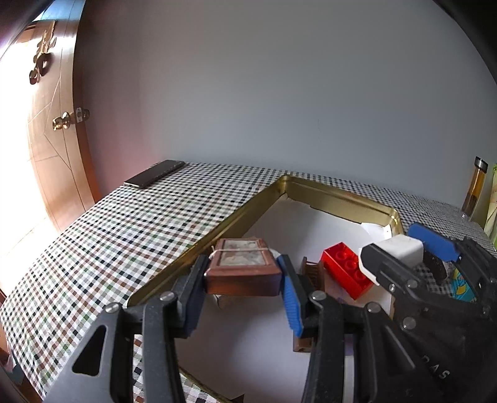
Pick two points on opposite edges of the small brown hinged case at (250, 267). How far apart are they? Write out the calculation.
True size: about 4.0 cm
Edges: (207, 267), (279, 267)
Apparent size = 279 - 207 = 72 px
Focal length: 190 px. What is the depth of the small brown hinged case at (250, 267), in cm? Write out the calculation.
Distance = focal length * true size / apparent size = 190 * 4.0 / 72 = 10.6 cm
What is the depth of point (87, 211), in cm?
28.1
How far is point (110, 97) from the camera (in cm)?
45.0
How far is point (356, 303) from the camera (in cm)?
14.6
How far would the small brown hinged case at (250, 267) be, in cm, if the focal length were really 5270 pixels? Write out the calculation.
Distance = focal length * true size / apparent size = 5270 * 4.0 / 72 = 292.8 cm
